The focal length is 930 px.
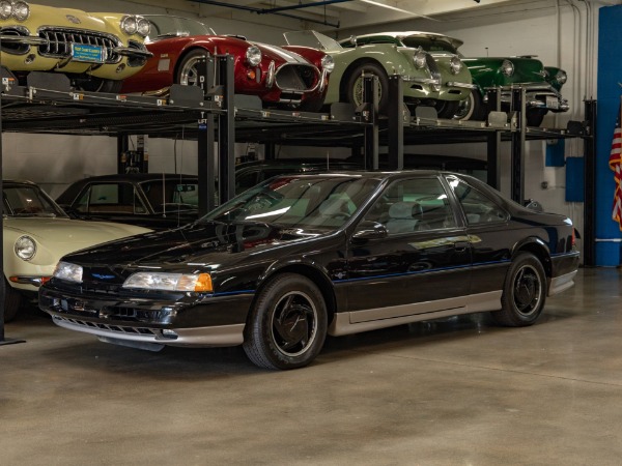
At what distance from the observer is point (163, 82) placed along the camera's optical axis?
9750mm

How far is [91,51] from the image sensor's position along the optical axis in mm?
7992

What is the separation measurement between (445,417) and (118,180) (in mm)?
7083

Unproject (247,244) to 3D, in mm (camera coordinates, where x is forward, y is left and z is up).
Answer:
(5984, 411, -77)

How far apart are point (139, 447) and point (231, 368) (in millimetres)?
1873

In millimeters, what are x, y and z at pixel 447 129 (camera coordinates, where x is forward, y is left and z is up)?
(12188, -1788, 1353)

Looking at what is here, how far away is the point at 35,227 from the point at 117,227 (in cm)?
75

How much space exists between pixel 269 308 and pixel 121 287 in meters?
0.92

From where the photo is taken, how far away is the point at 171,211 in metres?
10.7

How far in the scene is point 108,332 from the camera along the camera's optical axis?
5.85m

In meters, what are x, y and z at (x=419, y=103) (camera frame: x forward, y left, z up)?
(11.57, -1.35, 1.62)

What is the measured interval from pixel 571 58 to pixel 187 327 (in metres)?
11.2

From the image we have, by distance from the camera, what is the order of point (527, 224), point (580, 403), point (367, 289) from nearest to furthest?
point (580, 403) → point (367, 289) → point (527, 224)

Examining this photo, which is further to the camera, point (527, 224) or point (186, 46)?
point (186, 46)

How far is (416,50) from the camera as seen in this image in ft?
36.1

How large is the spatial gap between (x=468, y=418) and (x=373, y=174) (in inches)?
102

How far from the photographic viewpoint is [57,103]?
7660 mm

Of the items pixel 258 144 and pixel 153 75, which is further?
pixel 258 144

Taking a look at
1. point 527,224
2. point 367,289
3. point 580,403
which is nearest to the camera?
point 580,403

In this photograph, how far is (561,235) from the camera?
8.09 m

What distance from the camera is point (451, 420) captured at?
4.71 meters

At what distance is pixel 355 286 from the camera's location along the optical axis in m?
6.23

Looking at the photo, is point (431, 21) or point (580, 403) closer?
point (580, 403)
